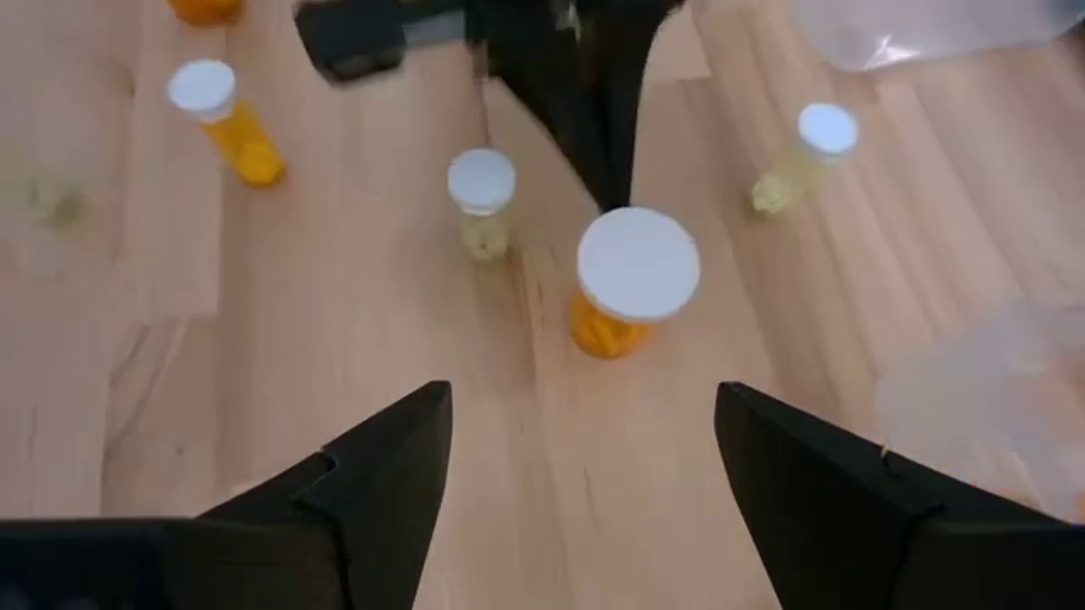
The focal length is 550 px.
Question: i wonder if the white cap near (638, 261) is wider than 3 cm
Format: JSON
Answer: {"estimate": true}

